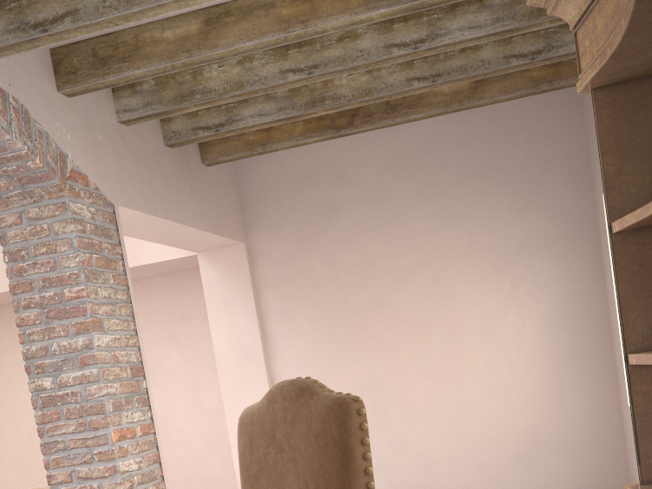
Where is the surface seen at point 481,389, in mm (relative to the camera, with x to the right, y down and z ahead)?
(1119, 1024, 5555)

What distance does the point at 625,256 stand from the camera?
1692 mm

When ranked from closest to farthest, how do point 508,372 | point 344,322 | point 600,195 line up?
point 600,195 → point 508,372 → point 344,322

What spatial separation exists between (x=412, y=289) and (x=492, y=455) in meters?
1.35

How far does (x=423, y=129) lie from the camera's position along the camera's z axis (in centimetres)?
587

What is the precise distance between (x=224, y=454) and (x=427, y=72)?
3.72 metres

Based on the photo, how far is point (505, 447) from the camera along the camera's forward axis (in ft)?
17.9

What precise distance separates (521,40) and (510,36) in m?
0.07

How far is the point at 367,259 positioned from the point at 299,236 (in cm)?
54

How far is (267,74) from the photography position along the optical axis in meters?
4.36

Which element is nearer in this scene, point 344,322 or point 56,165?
point 56,165

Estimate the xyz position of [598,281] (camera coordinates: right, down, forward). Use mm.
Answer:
(1887, 241, 5430)

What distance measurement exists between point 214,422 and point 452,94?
3.42 meters

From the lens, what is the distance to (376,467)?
18.7ft

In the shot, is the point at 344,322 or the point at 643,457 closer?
the point at 643,457

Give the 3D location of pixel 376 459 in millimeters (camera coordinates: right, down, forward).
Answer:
(369, 1578, 5700)

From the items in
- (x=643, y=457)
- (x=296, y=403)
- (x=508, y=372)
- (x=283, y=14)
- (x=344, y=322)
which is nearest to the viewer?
(x=643, y=457)

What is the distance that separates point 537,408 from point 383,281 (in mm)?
1453

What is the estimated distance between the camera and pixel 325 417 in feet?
5.56

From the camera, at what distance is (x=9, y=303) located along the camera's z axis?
7395 mm

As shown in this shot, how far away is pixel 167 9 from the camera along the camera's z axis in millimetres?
3400

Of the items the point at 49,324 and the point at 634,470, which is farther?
the point at 634,470

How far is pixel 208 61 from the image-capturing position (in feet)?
12.9
